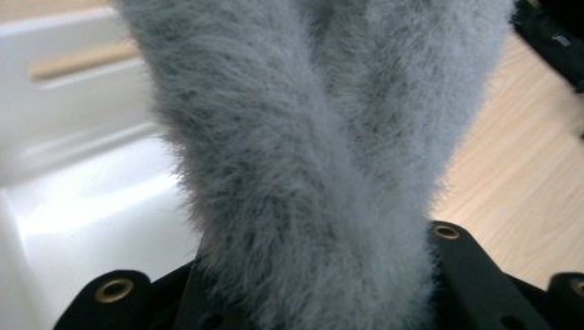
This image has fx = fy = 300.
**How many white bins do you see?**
One white bin.

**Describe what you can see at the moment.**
A fuzzy grey item fills the middle of the view between my black gripper parts, with a shiny white bin on the left and a light wood-grain surface on the right.

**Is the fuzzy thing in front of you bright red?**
No, it is grey.

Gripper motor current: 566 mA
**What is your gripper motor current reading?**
My gripper motor current reads 566 mA.

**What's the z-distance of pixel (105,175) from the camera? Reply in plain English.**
Relative to the camera, pixel (105,175) sits at a depth of 22.2 centimetres.

